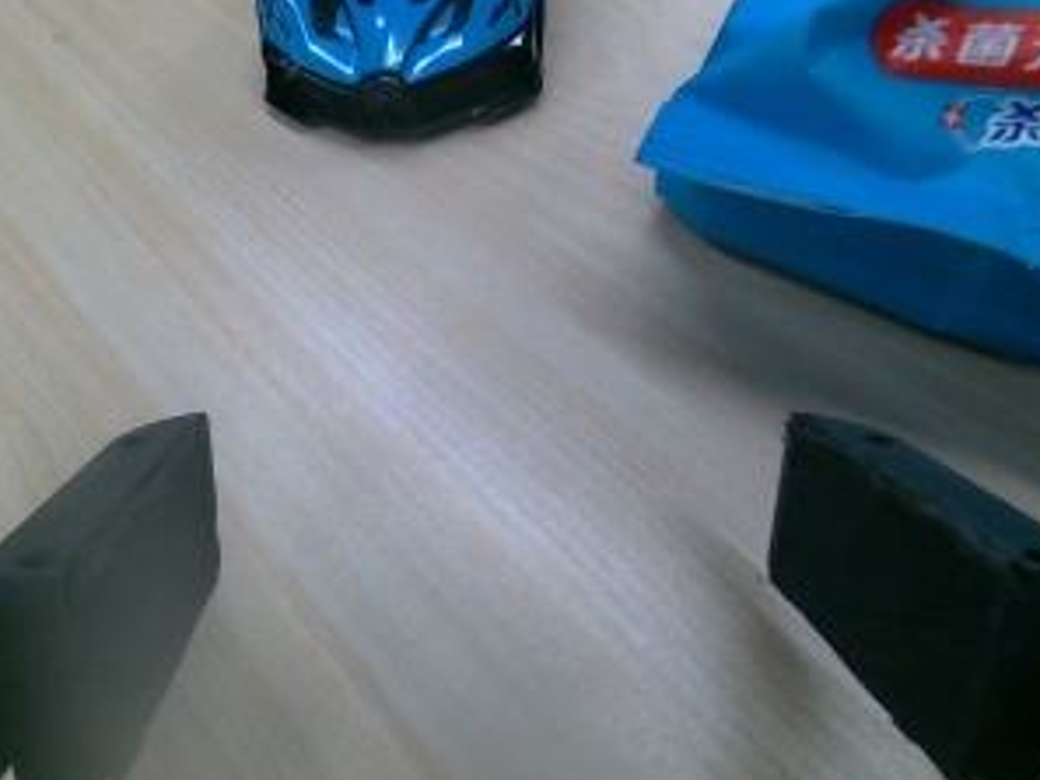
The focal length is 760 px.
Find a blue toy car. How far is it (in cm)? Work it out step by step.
Pixel: (400, 64)
Opposite edges: (267, 62), (541, 62)
Size in pixels = 541 - 267 = 274 px
Actual size ≈ 6.3 cm
Distance = focal length · actual size / size in pixels = 760 · 6.3 / 274 = 17.5 cm
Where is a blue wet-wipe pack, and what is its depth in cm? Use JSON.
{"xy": [908, 145], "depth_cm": 10.5}
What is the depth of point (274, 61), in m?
0.177
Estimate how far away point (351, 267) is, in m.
0.157
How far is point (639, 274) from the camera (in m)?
0.147
